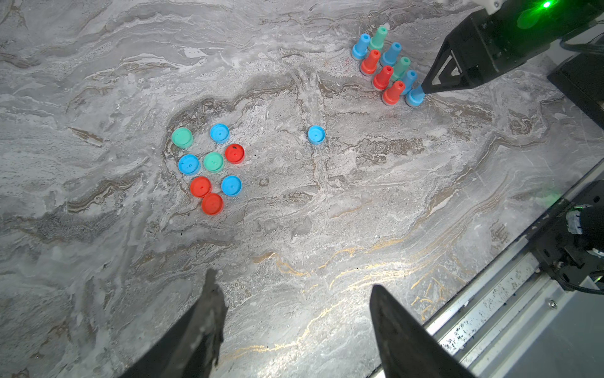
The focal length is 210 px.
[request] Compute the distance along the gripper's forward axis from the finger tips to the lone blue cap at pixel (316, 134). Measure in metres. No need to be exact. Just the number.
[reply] 0.25
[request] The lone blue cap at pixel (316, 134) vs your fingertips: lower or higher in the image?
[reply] higher
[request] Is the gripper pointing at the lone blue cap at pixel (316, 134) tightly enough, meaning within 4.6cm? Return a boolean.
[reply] true
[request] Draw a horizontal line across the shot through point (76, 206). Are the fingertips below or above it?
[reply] below
